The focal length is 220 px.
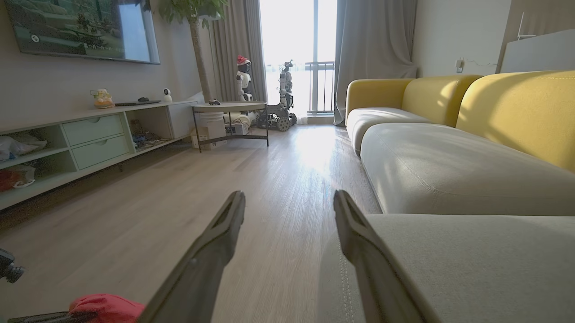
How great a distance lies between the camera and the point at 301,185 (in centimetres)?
145.1

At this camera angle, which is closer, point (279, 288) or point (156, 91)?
point (279, 288)

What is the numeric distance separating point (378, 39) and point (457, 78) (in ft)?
6.999

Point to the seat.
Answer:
[471,260]

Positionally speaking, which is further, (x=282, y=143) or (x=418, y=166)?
(x=282, y=143)

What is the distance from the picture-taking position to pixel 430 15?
269.8cm

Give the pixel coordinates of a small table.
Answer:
(229, 108)

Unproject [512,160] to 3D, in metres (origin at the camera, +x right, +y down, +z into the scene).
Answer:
(0.751, -0.003, 0.718)

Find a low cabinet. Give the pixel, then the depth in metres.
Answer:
(90,139), 1.403 metres

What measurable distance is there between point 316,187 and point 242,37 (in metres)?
3.199

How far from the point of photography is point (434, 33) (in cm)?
256.2

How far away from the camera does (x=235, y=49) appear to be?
358.2 cm

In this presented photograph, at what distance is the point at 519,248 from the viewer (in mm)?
331

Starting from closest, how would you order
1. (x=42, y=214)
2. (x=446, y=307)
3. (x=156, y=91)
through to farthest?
(x=446, y=307) < (x=42, y=214) < (x=156, y=91)

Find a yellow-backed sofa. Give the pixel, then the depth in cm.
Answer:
(494, 103), 111.4 cm

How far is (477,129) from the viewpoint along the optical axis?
1.224m

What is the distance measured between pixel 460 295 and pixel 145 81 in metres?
2.767

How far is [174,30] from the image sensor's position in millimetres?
2717

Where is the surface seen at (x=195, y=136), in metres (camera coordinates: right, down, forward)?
(-0.947, -0.258, 2.311)

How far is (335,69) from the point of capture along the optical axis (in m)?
3.556

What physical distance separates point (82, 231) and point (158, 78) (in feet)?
6.271
